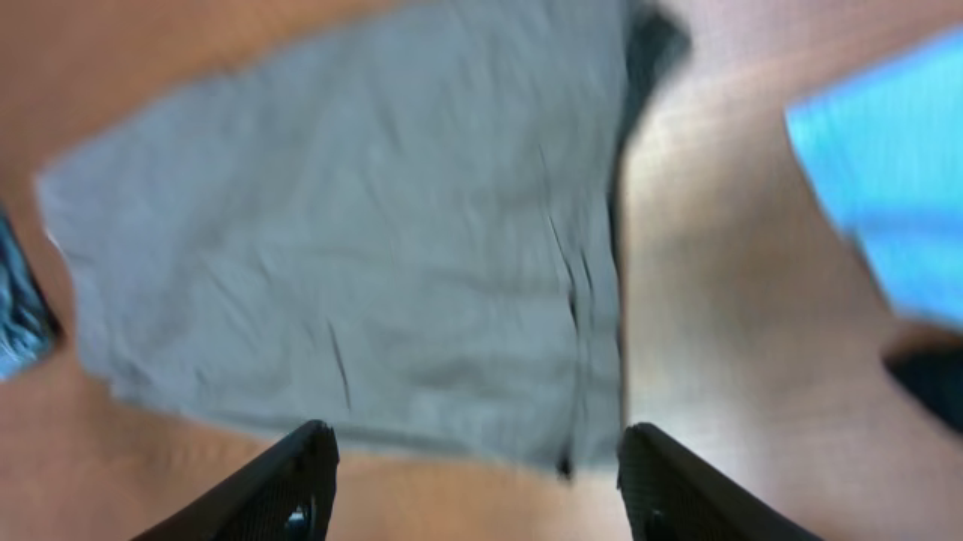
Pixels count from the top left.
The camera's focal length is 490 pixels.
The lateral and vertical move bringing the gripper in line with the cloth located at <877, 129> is 17.4 centimeters to the right and 3.9 centimeters up.
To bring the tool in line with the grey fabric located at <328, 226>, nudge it left.
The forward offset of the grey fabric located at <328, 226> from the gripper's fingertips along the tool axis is 26.0 centimeters.
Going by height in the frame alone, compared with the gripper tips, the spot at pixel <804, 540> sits lower.
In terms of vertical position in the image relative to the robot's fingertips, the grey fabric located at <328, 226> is further up.
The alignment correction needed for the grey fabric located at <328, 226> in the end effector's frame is 10.9 centimeters to the left and 4.7 centimeters down.
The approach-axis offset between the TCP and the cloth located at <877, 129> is 14.6 centimeters.
